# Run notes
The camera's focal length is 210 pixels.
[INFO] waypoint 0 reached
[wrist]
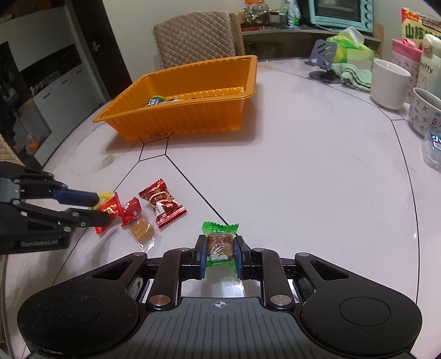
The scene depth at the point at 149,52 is 110 centimeters.
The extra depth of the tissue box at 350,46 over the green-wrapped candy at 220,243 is 22 centimeters.
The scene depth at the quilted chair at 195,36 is 88 centimeters.
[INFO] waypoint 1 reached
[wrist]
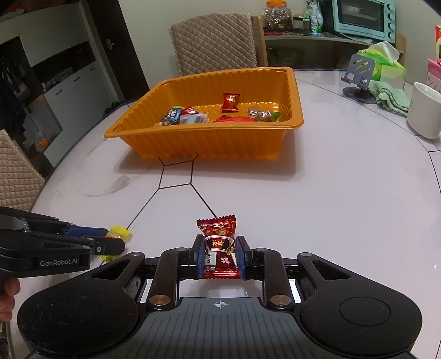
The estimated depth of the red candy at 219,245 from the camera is 14 centimeters.
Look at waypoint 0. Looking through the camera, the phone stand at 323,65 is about 35 centimeters away.
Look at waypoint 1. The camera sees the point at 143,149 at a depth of 30 centimeters.
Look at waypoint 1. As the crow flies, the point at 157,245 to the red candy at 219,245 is 10 centimeters.
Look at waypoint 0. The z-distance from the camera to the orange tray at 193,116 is 28 centimeters.
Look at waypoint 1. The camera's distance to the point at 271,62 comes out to 107 centimeters.
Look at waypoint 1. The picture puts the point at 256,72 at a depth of 33 centimeters.
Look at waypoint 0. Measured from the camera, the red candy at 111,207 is 22 centimeters away.
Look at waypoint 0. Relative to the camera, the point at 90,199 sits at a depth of 20 centimeters.
